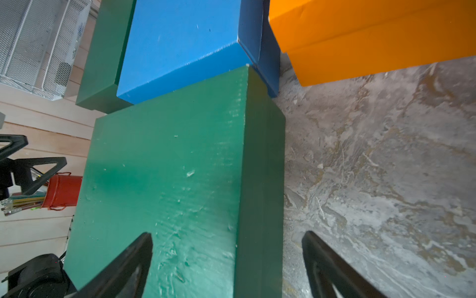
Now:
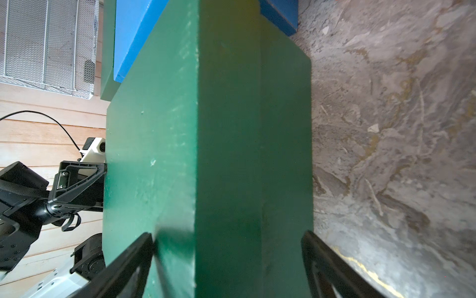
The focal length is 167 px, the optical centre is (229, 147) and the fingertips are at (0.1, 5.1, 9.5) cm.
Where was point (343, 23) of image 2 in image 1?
[305, 101]
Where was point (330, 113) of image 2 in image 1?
[296, 153]
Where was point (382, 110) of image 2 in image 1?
[324, 156]
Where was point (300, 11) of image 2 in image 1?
[280, 84]
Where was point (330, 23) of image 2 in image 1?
[298, 98]
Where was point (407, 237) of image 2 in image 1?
[336, 231]
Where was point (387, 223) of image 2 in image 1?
[327, 224]
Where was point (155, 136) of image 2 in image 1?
[198, 156]
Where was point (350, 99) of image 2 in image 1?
[308, 147]
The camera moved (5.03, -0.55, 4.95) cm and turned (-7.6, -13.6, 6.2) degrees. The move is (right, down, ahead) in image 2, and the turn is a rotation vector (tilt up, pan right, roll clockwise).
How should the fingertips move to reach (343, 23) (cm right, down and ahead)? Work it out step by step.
Match in image 1: (305, 101)
Lens distortion: small, but non-square pixels can throw off triangulation
Estimated depth ≈ 13.3 cm
Right of the camera ≈ 9.2 cm
Down from the camera ≈ -9.2 cm
Offset = (right, down, depth) − fingertips = (9.2, -9.2, 13.3) − (0.1, 5.1, 9.5) = (9.1, -14.3, 3.8) cm
Would the fingertips close on that exact spot? no
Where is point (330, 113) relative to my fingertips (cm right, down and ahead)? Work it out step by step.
Match in image 1: (296, 153)
Lens distortion: small
Corrected for the turn = (296, 153) rotated by (7.6, 13.6, -6.2) degrees = (348, 119)
Parallax in x = 348 − 330 = 18 px
Pixels from centre = 348 − 229 = 119 px
Depth = (focal length × move right − pixels from centre × move ahead) ÷ parallax = (167 × 5.03 − 119 × 4.95) ÷ 18 = (840.01 − 589.05) ÷ 18 = 250.96 ÷ 18 = 13.9 cm
Right of the camera ≈ 8.5 cm
Down from the camera ≈ -2.7 cm
Offset = (right, down, depth) − fingertips = (8.5, -2.7, 13.9) − (0.1, 5.1, 9.5) = (8.4, -7.8, 4.4) cm
Would the fingertips close on that exact spot? no
